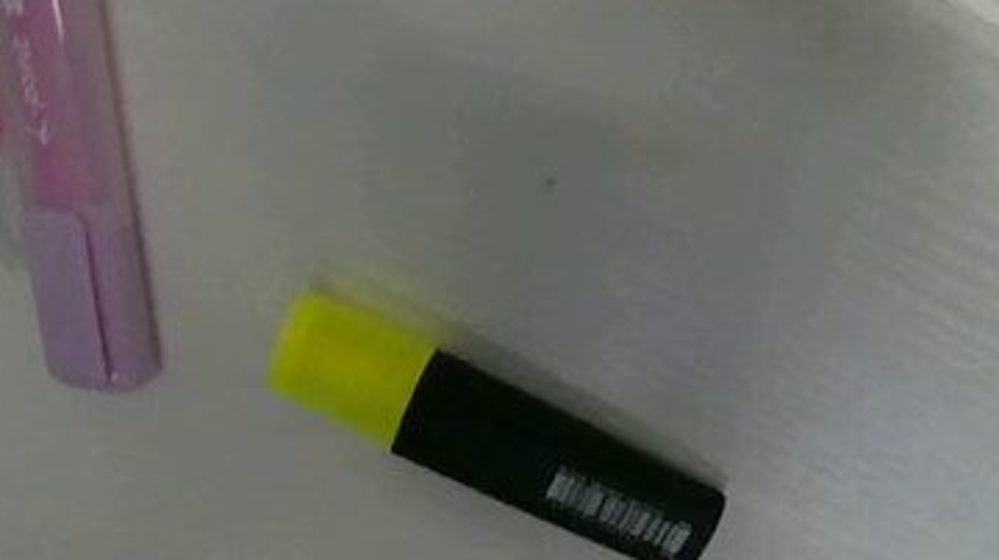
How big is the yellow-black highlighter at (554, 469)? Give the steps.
Actual span: about 10.5 cm
Opposite edges: (280, 330), (703, 545)
Apparent span = sqrt((703 - 280)^2 + (545 - 330)^2) = 475 px
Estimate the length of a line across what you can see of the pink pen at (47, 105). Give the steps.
Actual span: about 2.4 cm
Opposite edges: (3, 113), (115, 93)
Apparent span = sqrt((115 - 3)^2 + (113 - 93)^2) = 114 px
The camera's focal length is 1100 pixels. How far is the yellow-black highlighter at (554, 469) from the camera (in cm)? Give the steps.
Distance = focal length * actual span / apparent span = 1100 * 10.5 / 475 = 24.3 cm
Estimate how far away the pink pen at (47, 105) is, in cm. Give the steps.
Distance = focal length * actual span / apparent span = 1100 * 2.4 / 114 = 23.2 cm
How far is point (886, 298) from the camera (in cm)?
22.5
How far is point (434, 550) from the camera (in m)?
0.273
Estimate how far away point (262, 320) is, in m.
0.253
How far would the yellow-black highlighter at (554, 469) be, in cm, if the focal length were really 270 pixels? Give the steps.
Distance = focal length * actual span / apparent span = 270 * 10.5 / 475 = 6.0 cm
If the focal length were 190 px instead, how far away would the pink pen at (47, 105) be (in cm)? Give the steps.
Distance = focal length * actual span / apparent span = 190 * 2.4 / 114 = 4.0 cm
